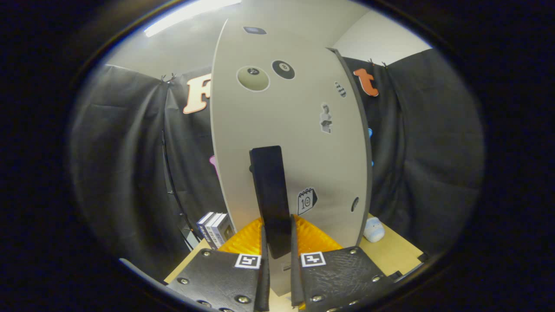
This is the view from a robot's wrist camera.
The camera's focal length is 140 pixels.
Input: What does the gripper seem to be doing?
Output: Gripping a dark, flat object
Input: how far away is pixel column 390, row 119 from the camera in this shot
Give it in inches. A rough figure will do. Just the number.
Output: 30
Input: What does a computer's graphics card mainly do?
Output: It processes and produces the images shown on the screen.
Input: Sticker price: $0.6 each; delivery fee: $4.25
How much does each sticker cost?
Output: Each sticker costs $0.6.
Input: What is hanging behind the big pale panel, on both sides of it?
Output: Black curtains hang behind the panel on both sides.
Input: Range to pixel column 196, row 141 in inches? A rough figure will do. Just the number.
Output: 29
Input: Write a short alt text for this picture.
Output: A fisheye view of a gripper in front of a large pale panel with stickers on it, with dark curtains behind.
